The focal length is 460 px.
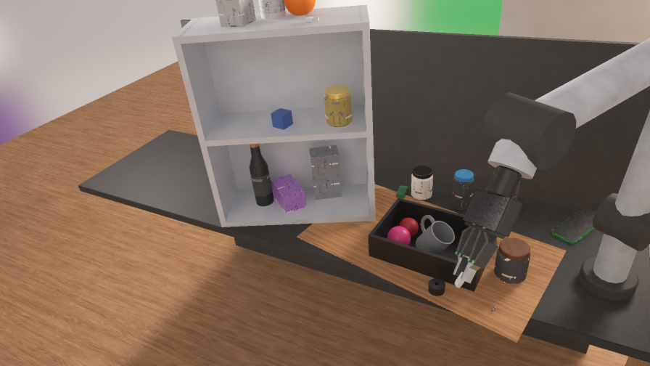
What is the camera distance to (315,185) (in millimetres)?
1509

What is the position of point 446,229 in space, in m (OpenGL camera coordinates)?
(0.333, -0.128, -1.266)

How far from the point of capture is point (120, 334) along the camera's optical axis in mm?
2322

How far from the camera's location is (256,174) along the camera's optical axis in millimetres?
1467

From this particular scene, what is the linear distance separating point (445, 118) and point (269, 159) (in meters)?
0.688

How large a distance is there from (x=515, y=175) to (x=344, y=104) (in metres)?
0.640

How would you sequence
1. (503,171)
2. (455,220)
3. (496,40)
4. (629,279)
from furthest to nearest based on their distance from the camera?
1. (496,40)
2. (455,220)
3. (629,279)
4. (503,171)

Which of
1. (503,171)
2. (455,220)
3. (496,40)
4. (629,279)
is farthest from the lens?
(496,40)

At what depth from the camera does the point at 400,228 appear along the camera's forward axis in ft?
4.263

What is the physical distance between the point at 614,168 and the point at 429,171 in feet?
2.100

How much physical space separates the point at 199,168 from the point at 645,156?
1443 millimetres

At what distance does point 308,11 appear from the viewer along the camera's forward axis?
1214 mm

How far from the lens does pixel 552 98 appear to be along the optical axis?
73.5cm

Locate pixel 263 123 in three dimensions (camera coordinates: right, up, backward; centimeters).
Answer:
(-18.3, 17.7, -138.1)

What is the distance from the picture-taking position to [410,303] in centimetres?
233.3

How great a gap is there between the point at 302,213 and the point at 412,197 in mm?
368

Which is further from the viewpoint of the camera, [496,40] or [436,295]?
[496,40]

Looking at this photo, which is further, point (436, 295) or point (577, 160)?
point (577, 160)

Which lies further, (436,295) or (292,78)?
(292,78)

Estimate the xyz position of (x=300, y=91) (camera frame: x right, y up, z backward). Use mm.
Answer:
(-75, 280, -1423)

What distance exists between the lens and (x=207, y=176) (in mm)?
1763

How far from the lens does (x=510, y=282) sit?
117.6 centimetres

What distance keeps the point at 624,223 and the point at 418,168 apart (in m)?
0.618
